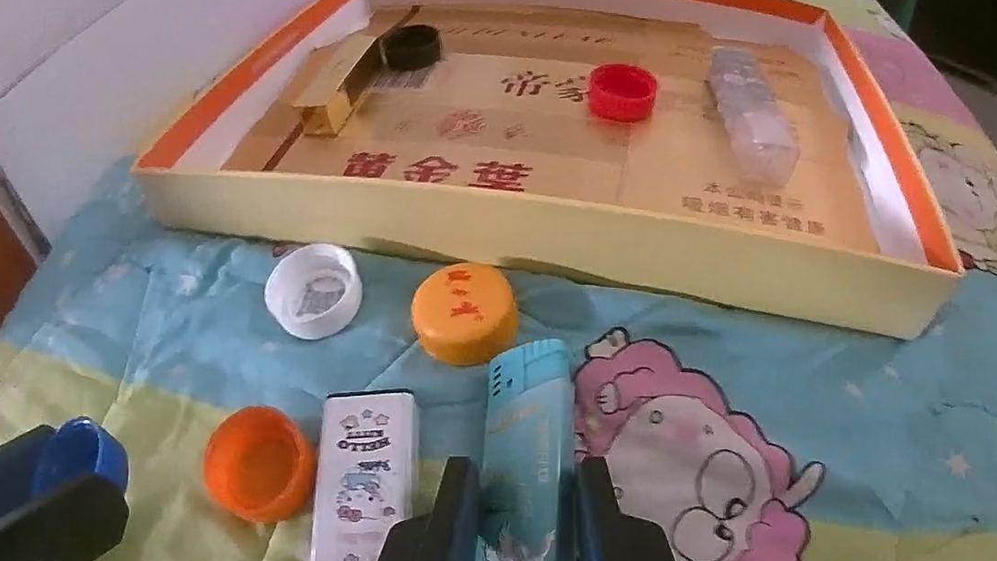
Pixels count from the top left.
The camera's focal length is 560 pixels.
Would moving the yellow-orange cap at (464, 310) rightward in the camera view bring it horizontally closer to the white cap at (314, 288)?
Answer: No
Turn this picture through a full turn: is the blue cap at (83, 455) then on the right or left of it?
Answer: Left
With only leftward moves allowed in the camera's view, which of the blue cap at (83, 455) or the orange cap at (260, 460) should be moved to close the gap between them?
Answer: The orange cap
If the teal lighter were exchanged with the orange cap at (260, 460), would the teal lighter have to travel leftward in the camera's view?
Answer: Yes
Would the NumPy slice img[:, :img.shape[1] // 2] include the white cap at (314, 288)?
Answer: Yes
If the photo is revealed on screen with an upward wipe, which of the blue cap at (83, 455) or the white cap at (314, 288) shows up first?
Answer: The blue cap
